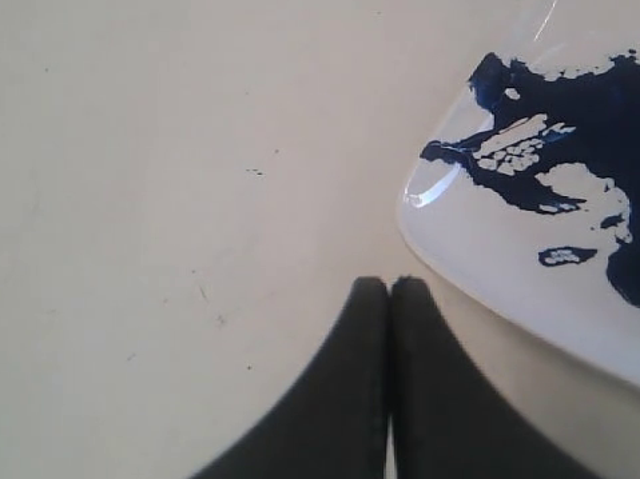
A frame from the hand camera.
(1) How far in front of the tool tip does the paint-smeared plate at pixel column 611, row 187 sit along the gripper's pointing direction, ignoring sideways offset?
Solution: 16.6 centimetres.
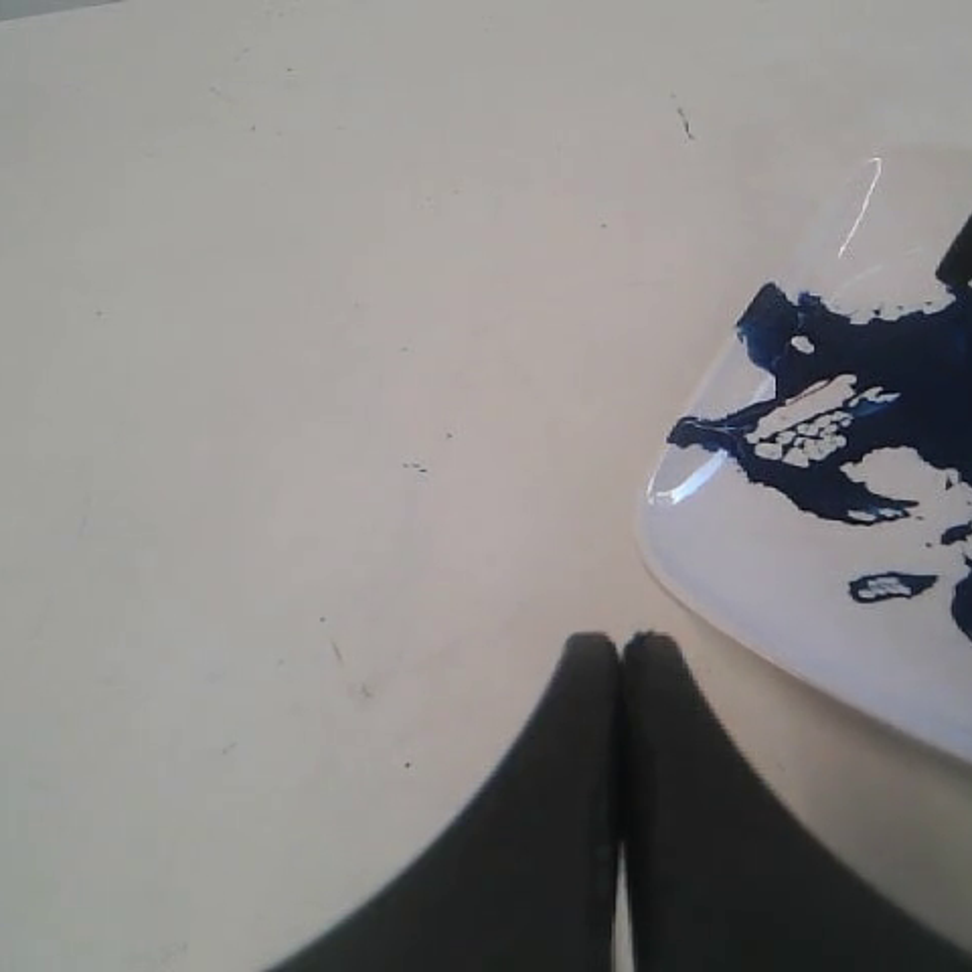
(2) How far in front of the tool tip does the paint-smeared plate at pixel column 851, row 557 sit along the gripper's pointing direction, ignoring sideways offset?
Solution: 14.8 centimetres.
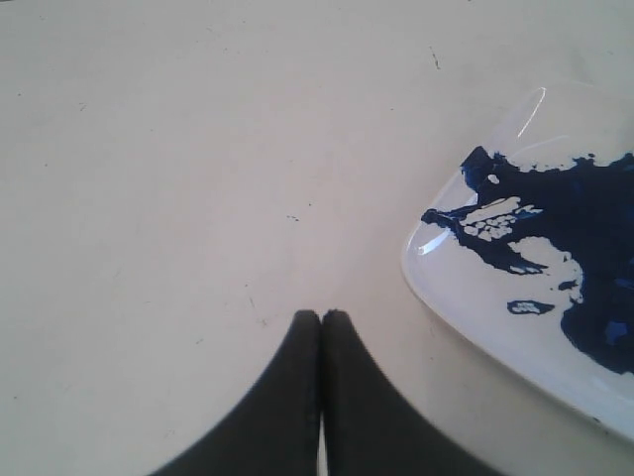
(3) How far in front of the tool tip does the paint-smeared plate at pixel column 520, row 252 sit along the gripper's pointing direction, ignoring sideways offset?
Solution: 15.8 centimetres.
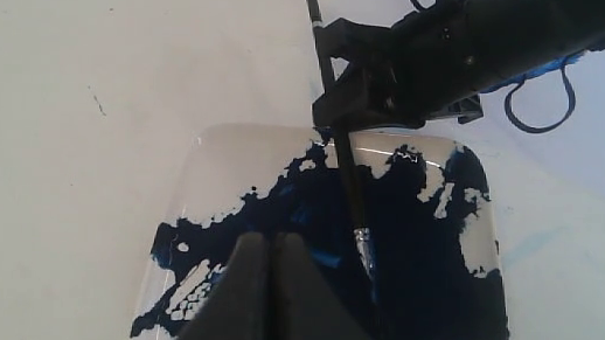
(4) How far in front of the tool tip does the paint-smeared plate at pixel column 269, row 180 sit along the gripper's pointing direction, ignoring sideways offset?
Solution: 31.3 centimetres.
